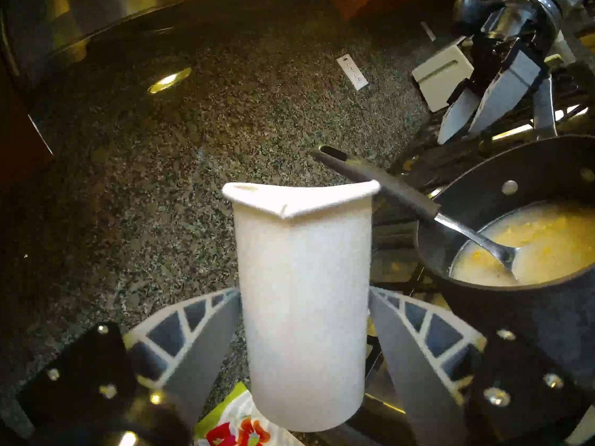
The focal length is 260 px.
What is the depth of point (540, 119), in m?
0.195
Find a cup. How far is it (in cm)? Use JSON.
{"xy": [302, 305], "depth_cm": 8.9}
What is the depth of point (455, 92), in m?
0.295
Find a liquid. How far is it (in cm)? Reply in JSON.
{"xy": [557, 245], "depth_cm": 15.5}
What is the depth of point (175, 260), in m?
0.424
